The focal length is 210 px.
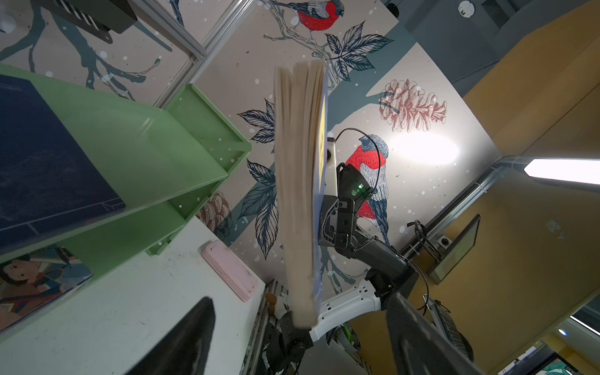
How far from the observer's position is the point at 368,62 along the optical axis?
0.710 meters

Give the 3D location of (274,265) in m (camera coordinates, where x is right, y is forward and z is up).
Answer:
(-0.098, 0.853, -0.312)

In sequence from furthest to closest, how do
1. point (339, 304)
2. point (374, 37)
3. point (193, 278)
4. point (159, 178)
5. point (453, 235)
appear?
point (453, 235) → point (374, 37) → point (193, 278) → point (339, 304) → point (159, 178)

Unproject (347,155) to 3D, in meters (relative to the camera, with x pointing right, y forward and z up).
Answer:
(0.176, 0.763, 0.094)

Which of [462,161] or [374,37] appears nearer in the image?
[374,37]

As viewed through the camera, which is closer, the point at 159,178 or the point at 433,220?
the point at 159,178

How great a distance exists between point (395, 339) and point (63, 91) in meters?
0.407

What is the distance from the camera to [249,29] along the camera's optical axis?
0.734 metres

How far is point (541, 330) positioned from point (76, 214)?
153.1 cm

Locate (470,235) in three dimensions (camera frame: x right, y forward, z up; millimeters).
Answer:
(547, 673, -157)

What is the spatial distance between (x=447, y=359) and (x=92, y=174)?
0.884 ft

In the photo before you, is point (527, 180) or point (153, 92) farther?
point (527, 180)

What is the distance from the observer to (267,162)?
2.573 feet

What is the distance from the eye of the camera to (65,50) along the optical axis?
0.454 meters

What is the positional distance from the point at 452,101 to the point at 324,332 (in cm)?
78.3

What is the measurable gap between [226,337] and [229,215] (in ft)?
1.324

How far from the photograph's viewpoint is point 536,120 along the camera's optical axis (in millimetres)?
850

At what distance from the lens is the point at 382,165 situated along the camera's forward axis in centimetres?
76.6

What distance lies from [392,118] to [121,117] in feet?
2.416

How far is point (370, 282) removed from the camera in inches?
21.45

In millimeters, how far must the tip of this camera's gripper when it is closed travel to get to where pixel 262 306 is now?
692

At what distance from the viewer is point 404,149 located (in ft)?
2.476

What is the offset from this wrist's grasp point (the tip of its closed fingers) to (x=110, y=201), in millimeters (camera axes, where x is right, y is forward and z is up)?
(-169, 96, 35)

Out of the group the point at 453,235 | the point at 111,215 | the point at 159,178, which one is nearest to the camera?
the point at 111,215

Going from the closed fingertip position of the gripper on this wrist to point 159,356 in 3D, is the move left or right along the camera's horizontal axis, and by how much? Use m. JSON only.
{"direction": "left", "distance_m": 0.041}

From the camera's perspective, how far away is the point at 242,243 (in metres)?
0.847

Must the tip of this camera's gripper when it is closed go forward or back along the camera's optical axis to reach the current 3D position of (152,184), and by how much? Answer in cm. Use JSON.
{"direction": "forward", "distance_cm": 16.9}
